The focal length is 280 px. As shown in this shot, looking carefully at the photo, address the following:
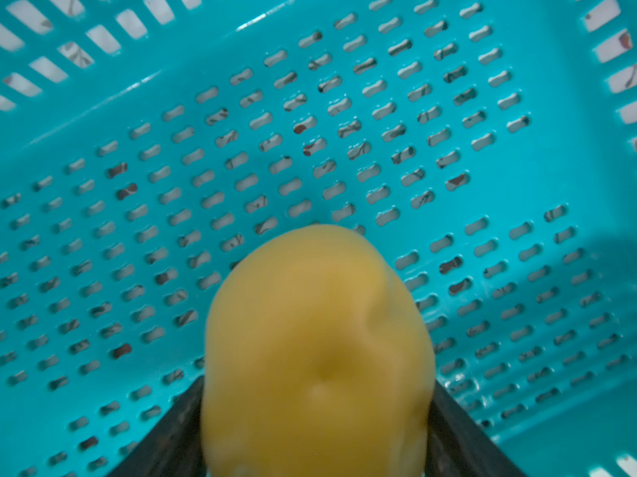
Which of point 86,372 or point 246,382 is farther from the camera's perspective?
point 86,372

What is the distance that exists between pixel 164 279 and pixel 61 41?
0.082 meters

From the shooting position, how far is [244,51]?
0.105 meters

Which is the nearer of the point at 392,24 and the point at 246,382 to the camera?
the point at 246,382

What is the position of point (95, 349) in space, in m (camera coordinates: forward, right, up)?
(0.114, -0.093, -0.043)

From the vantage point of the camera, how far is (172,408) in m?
0.077

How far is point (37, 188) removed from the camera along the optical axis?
11.1cm

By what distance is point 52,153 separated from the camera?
108 mm

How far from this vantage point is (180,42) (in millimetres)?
102

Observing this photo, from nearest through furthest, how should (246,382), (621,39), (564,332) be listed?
(246,382) < (621,39) < (564,332)

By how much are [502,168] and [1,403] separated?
22.7 cm

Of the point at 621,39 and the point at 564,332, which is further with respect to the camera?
the point at 564,332

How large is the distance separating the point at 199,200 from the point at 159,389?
7.6 cm

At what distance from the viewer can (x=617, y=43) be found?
0.092 metres

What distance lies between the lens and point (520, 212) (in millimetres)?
109

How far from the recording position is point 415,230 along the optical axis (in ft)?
0.360

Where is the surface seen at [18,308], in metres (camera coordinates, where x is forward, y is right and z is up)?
(0.113, -0.125, -0.027)

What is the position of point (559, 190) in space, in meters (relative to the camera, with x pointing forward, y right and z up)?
(0.108, 0.095, 0.018)

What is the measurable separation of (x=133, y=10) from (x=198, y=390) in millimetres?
115

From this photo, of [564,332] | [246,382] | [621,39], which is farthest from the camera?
[564,332]

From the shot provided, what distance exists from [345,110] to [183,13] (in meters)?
0.065

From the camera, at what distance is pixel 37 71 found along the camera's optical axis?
9.1 cm

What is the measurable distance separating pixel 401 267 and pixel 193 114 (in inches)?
3.97
